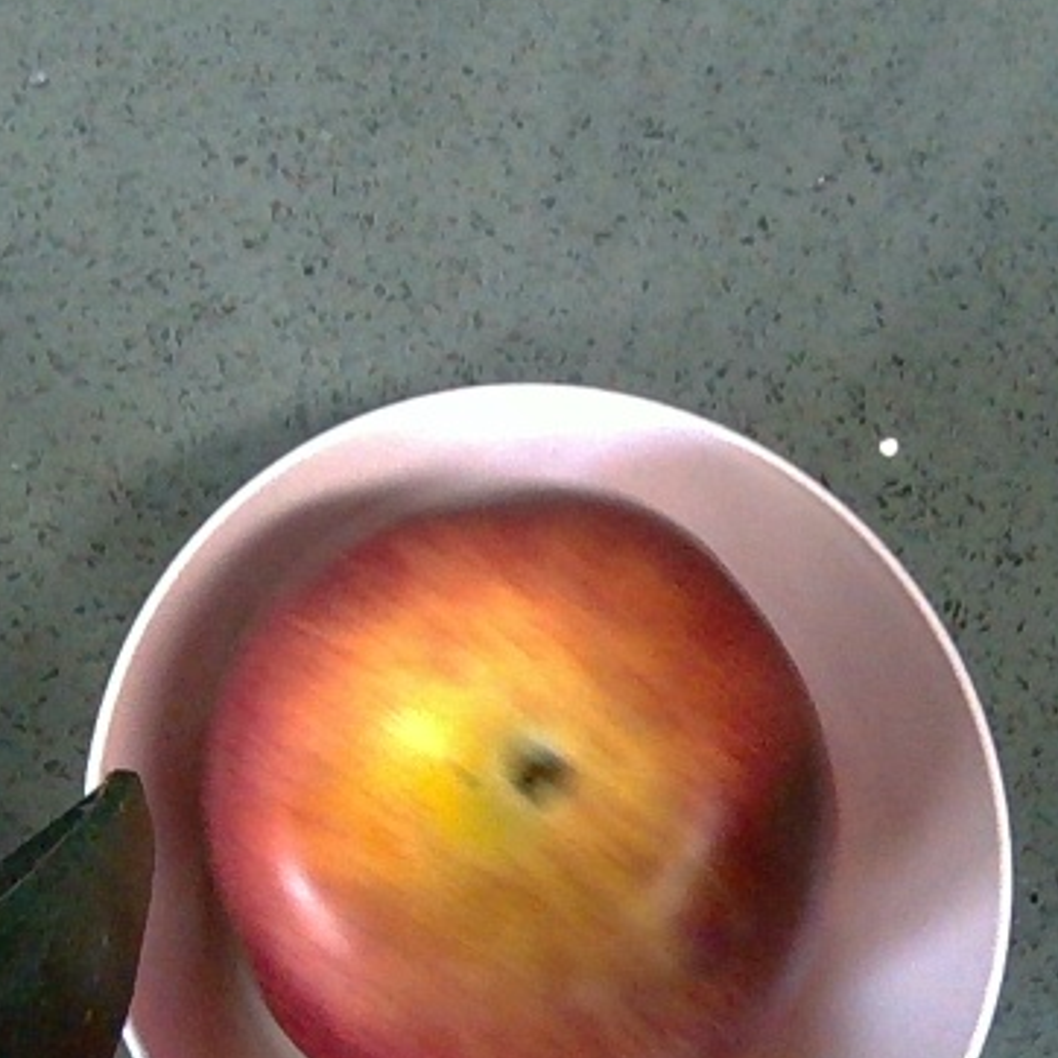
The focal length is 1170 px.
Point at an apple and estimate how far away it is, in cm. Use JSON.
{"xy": [515, 781], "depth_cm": 11.5}
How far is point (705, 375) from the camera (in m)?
0.23
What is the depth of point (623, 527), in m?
0.13
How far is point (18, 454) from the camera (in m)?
0.20
